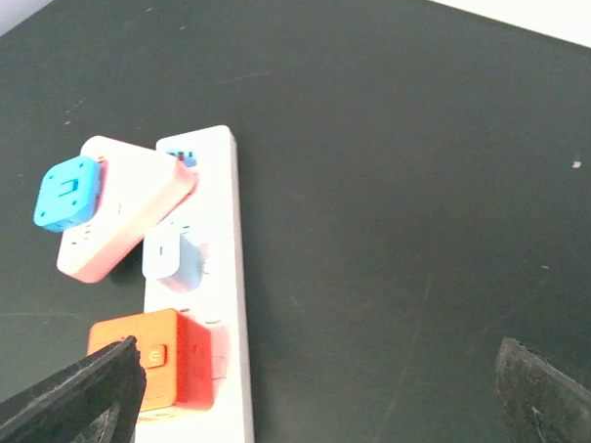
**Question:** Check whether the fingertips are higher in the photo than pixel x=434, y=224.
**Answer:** no

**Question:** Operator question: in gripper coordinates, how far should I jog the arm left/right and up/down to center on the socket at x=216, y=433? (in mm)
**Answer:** 68 millimetres to the left; 169 millimetres down

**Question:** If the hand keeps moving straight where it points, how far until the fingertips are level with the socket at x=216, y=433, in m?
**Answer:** 0.100 metres

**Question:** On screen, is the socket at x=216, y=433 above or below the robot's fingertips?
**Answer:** below

